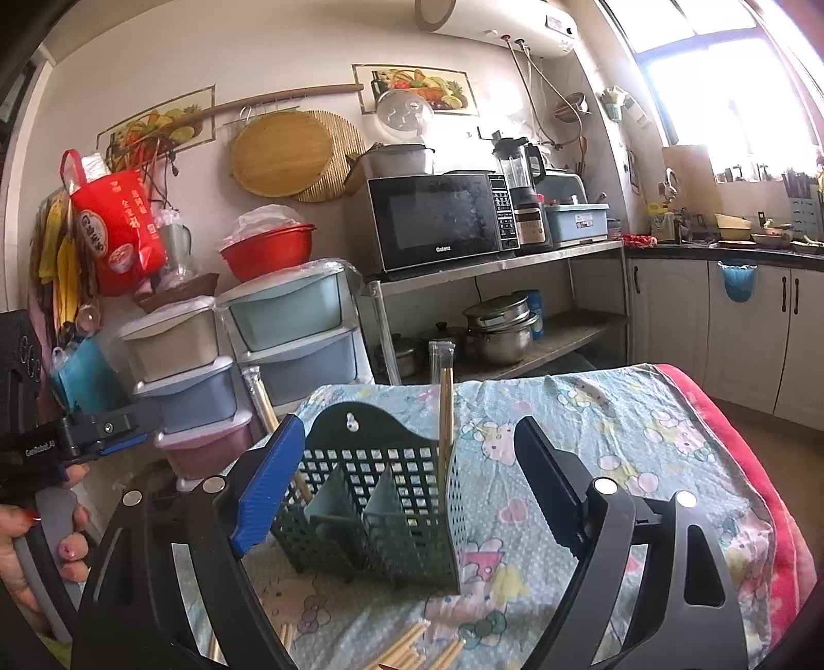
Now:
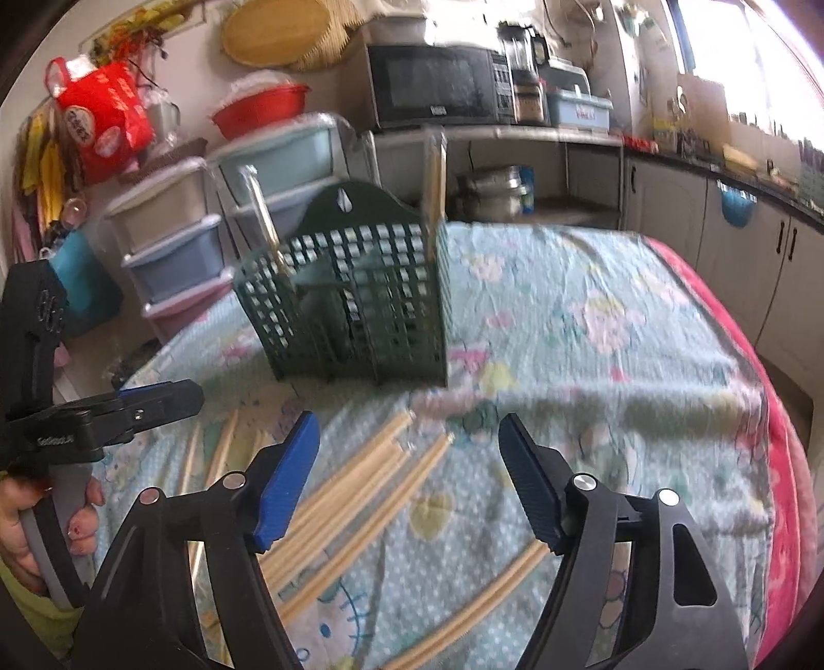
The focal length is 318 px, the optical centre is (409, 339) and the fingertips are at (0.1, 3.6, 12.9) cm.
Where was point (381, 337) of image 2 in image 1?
[396, 559]
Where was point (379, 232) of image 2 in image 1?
[389, 455]
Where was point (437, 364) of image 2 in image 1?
[450, 577]
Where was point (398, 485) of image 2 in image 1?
out of view
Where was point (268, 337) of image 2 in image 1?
[289, 546]
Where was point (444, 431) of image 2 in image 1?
[457, 637]
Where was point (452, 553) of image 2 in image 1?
out of view
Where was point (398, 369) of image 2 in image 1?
[414, 580]
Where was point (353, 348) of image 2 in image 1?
[368, 556]
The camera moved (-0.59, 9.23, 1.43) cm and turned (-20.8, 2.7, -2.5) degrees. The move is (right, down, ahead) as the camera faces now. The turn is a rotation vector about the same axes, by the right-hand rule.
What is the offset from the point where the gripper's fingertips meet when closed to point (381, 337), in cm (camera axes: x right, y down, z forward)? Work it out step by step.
In image 1: (396, 559)
Lens distortion: too large to triangulate
Depth by eye ≈ 24.3 cm
Right of the camera = (x − centre x) × depth / focal length = (381 − 409) × 24.3 / 318 = -2.1 cm
Down from the camera = (y − centre y) × depth / focal length = (337 − 339) × 24.3 / 318 = -0.2 cm
Offset = (right, down, depth) − fingertips = (-2.1, -0.2, 24.3) − (0.1, 3.6, 12.9) = (-2.2, -3.8, 11.4) cm
Would closing now pinch that exact spot? no
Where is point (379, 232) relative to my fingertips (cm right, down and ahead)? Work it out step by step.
In image 1: (389, 455)
Lens distortion: too large to triangulate
Depth by eye ≈ 26.5 cm
Right of the camera ≈ -2.6 cm
Down from the camera ≈ -9.3 cm
Offset = (right, down, depth) − fingertips = (-2.6, -9.3, 26.5) − (0.1, 3.6, 12.9) = (-2.7, -12.9, 13.6) cm
Would closing now pinch that exact spot? no
